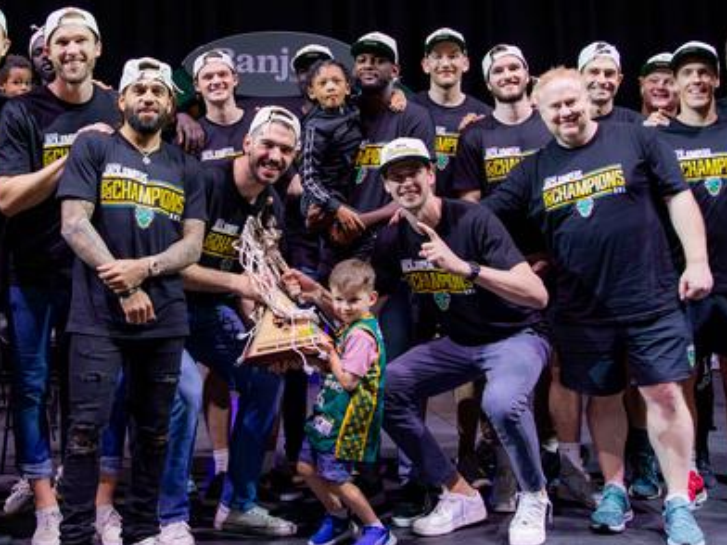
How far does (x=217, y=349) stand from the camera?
353 cm

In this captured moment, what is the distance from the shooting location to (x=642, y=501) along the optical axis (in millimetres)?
3939

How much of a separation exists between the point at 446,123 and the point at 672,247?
129 cm

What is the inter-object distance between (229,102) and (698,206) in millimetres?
2251

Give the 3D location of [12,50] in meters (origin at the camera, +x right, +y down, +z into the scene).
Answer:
(-3.27, -2.07, 7.70)

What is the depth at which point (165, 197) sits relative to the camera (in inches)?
114

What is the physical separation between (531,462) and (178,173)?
174cm

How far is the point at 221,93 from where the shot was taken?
4.27 metres

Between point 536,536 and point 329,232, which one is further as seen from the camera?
point 329,232

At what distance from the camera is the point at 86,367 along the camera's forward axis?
2.65 m

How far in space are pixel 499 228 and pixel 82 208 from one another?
166 cm

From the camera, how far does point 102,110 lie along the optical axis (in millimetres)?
3281

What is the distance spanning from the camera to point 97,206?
282 cm

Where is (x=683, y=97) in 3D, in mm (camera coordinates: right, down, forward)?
(1456, -802, 4066)

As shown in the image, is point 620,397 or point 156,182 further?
point 620,397

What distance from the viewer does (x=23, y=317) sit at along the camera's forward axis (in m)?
3.18

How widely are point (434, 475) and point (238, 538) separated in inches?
32.7

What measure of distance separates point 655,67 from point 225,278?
110 inches

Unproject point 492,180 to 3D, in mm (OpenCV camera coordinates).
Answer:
(612, -440, 4162)

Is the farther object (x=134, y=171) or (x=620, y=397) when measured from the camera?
(x=620, y=397)

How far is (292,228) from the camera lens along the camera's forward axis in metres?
4.06
